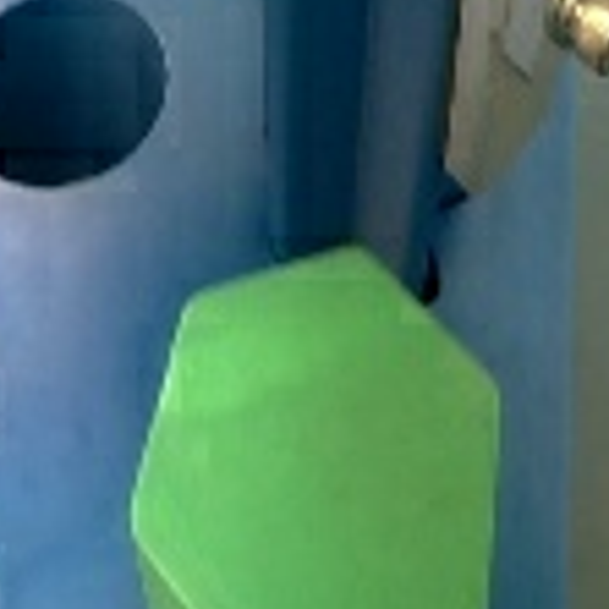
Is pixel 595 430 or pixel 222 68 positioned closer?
pixel 222 68

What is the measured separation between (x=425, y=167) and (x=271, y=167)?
2.8 cm

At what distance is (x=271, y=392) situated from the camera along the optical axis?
95 millimetres

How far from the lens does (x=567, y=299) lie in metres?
0.167

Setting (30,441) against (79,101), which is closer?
(30,441)

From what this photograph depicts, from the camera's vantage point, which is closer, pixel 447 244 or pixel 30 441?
pixel 30 441

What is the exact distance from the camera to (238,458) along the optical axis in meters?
0.092

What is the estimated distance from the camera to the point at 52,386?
14.9 centimetres

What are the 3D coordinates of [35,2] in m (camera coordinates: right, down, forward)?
(-0.060, -0.050, 0.188)

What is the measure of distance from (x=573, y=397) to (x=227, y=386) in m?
0.139

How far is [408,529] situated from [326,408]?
13mm

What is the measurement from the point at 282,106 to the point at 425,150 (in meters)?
0.023

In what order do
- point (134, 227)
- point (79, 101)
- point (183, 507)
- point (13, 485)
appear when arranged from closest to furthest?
point (183, 507)
point (13, 485)
point (134, 227)
point (79, 101)

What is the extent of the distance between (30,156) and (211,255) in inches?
2.78

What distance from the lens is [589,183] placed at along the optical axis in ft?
0.791

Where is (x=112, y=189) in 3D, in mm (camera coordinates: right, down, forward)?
(-37, -17, 168)

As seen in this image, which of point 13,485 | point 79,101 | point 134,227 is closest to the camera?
point 13,485

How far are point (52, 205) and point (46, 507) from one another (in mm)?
47

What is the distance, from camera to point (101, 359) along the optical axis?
0.152 metres

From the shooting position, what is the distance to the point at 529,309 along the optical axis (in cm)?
16.5

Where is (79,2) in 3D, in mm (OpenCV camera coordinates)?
(-51, -51, 190)

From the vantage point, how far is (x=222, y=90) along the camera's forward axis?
180 mm

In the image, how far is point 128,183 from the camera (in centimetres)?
16.8
